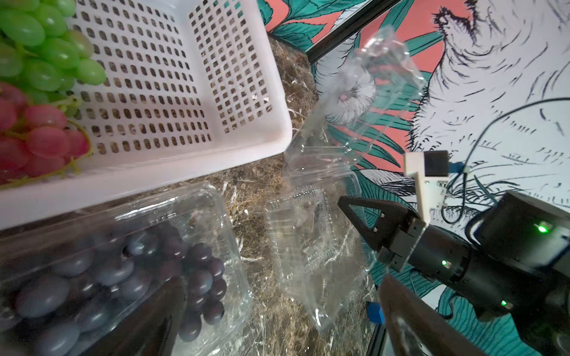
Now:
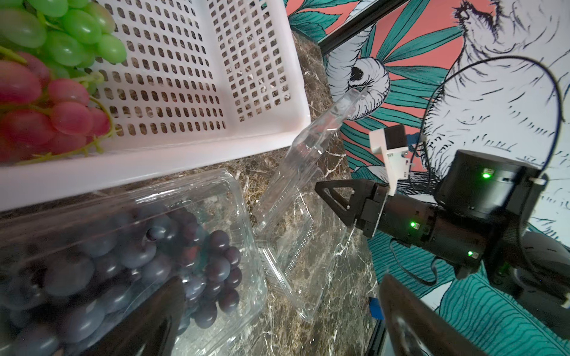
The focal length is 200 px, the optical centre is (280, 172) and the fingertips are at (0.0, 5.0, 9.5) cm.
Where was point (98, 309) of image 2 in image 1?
[73, 328]
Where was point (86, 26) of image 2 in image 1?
[64, 52]
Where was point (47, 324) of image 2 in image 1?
[20, 345]
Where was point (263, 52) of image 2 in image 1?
[244, 66]
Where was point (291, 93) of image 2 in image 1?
[272, 103]
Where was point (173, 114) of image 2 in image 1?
[157, 130]
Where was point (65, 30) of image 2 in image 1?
[43, 57]
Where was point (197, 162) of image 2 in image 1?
[182, 175]
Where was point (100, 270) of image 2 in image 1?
[76, 289]
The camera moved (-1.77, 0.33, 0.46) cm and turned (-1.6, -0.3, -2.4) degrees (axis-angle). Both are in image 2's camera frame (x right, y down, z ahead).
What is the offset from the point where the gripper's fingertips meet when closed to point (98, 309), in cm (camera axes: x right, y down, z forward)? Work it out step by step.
Same point in image 1: (73, 328)
Lens distortion: small
Without the rotation = (73, 328) rotated by (1.6, 0.3, 2.4) degrees = (73, 310)
Disparity in x = 73 - 98 = -25 px
Pixels from centre = 73 - 280 = -207 px
Depth = (focal length * move right - pixels from centre * move ahead) / disparity = (200 * (-1.77) - (-207) * 0.46) / (-25) = (-354 - (-95.22)) / (-25) = -258.78 / (-25) = 10.4 cm
Right of the camera: about -9.4 cm
Down from the camera: about 6.7 cm
Offset = (right, down, depth) - fingertips = (-9.4, 6.7, 10.4) - (0.0, 5.0, 9.5) = (-9.4, 1.7, 0.9) cm
Between the fingers? no
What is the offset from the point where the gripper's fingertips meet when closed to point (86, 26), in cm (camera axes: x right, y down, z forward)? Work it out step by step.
Same point in image 1: (64, 52)
Lens distortion: small
Without the rotation = (64, 52) rotated by (1.6, 0.3, 2.4) degrees = (68, 36)
Disparity in x = 68 - 86 = -18 px
Pixels from centre = 68 - 280 = -212 px
Depth = (focal length * move right - pixels from centre * move ahead) / disparity = (200 * (-1.77) - (-212) * 0.46) / (-18) = (-354 - (-97.52)) / (-18) = -256.48 / (-18) = 14.2 cm
Right of the camera: about -13.8 cm
Down from the camera: about -9.8 cm
Offset = (right, down, depth) - fingertips = (-13.8, -9.8, 14.2) - (0.0, 5.0, 9.5) = (-13.8, -14.8, 4.7) cm
Between the fingers? no
